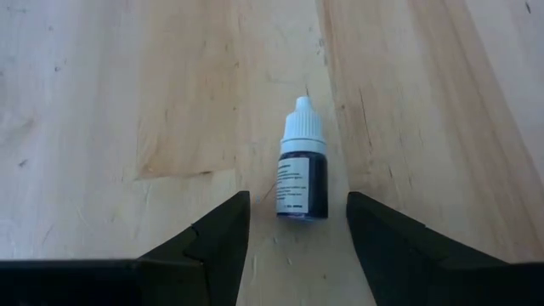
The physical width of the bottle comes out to 0.6 in.
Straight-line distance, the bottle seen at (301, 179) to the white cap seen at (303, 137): 0.6 in.
